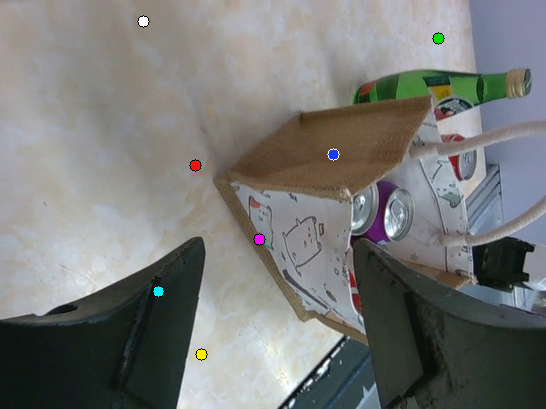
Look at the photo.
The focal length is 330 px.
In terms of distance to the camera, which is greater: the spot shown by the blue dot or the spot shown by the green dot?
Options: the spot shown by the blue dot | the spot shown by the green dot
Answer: the spot shown by the green dot
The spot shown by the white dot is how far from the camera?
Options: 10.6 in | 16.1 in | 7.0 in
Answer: 10.6 in
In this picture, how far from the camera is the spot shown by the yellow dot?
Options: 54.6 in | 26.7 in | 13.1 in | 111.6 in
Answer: 13.1 in
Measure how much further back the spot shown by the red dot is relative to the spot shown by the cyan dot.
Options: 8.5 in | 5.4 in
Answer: 8.5 in
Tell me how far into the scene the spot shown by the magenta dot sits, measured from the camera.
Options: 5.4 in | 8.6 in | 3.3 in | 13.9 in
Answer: 13.9 in
